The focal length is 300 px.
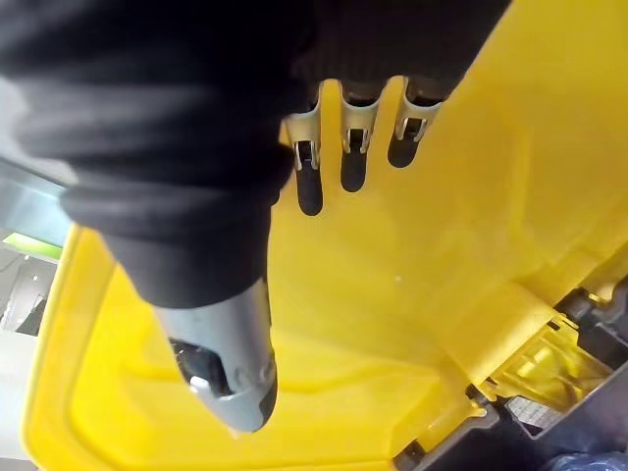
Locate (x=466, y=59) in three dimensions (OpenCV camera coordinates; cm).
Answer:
(3.8, -4.5, 7.0)

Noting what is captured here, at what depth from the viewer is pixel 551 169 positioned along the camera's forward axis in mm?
200

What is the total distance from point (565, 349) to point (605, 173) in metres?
0.14

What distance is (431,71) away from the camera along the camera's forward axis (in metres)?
0.07

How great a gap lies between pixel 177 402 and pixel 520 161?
0.27 m

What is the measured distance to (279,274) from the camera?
0.18 metres

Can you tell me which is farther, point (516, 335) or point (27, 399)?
point (516, 335)

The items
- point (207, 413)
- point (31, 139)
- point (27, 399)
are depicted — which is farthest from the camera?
point (207, 413)

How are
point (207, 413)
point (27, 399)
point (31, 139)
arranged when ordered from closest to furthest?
point (31, 139)
point (27, 399)
point (207, 413)

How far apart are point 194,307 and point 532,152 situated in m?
0.23

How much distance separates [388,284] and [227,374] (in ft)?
0.54

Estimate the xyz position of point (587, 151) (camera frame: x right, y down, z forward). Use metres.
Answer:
(0.187, -0.064, 0.194)

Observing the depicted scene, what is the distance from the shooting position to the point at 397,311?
8.92 inches

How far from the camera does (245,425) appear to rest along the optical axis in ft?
0.26

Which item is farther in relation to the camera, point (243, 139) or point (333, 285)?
point (333, 285)

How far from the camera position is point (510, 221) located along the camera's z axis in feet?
0.71

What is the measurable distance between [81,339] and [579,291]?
0.33 m

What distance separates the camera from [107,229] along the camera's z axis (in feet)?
0.17

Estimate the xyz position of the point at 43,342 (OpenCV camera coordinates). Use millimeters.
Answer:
(-119, 43, 133)

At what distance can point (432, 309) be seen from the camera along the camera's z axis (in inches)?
9.25

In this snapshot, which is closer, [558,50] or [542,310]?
[558,50]

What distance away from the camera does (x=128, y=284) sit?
0.14 meters

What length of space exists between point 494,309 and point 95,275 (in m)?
0.27
